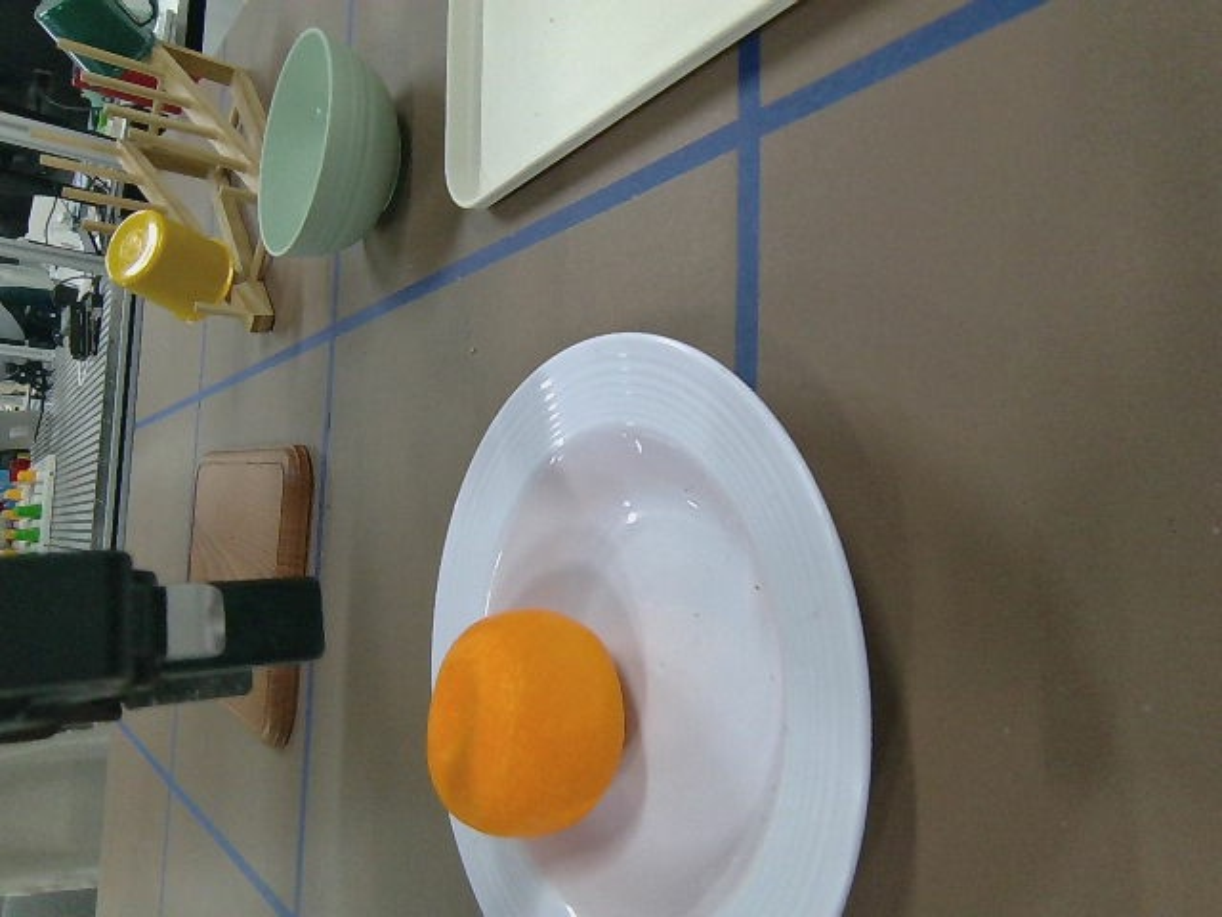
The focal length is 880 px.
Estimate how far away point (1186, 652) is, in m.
0.18
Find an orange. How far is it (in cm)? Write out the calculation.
Position in the image: (527, 698)
Endpoints: (526, 610), (526, 835)
Size in the image = 835 − 610 = 225 px
Real size ≈ 7.5 cm
Distance = focal length × real size / size in the image = 880 × 7.5 / 225 = 29.3 cm
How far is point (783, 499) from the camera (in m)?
0.23
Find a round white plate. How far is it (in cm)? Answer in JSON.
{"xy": [638, 501], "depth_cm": 31.1}
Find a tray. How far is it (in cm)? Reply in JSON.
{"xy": [541, 71], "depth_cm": 40.6}
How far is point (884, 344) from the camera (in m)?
0.25
